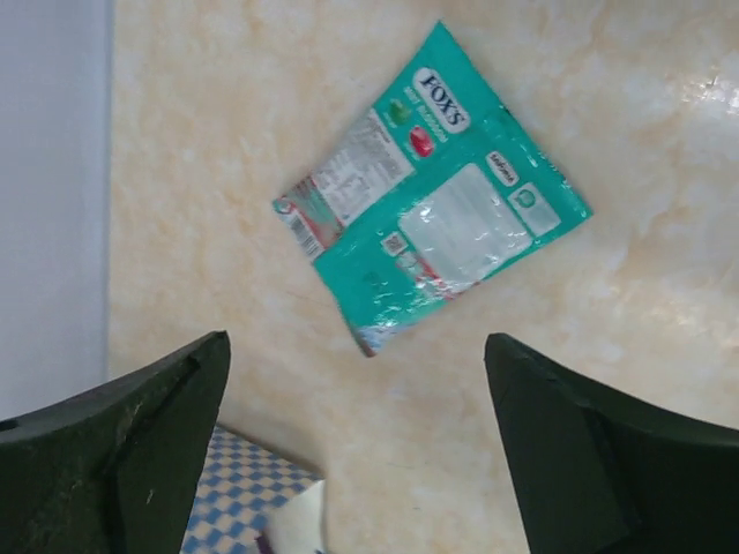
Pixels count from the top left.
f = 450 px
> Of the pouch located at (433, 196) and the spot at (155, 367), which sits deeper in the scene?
Of the pouch located at (433, 196) and the spot at (155, 367), the camera is farther from the pouch located at (433, 196).
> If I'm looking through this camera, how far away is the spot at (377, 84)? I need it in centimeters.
The camera is separated from the spot at (377, 84) by 28.5 cm.
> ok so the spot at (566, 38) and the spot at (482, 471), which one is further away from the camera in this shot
When the spot at (566, 38) and the spot at (482, 471) are compared by camera distance, the farther is the spot at (482, 471).
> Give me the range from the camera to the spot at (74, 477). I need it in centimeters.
In camera coordinates, the spot at (74, 477) has a depth of 7.0 cm.
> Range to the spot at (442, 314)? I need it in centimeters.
In camera coordinates, the spot at (442, 314) has a depth of 30.3 cm.
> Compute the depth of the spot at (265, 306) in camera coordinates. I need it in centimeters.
In this image, the depth of the spot at (265, 306) is roughly 38.5 cm.
